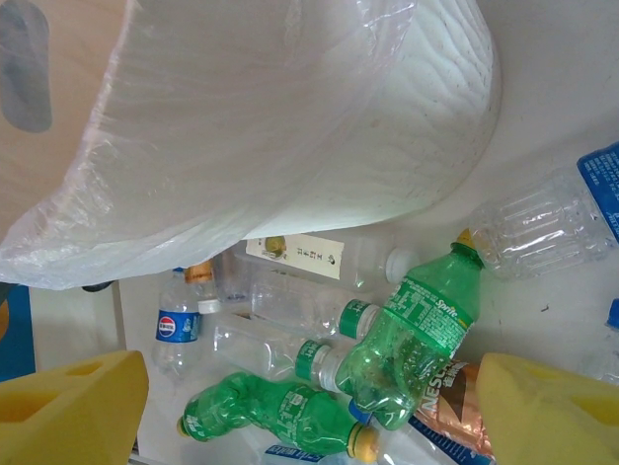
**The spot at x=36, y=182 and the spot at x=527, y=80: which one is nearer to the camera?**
The spot at x=36, y=182, it seems.

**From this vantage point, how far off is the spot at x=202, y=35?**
About 0.088 m.

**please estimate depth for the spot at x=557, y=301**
Somewhere near 0.286 m.

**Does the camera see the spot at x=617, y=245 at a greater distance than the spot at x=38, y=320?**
No.

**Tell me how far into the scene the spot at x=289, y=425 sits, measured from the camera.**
Depth: 0.377 m.

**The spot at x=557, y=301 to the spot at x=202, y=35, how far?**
Just about 0.303 m.

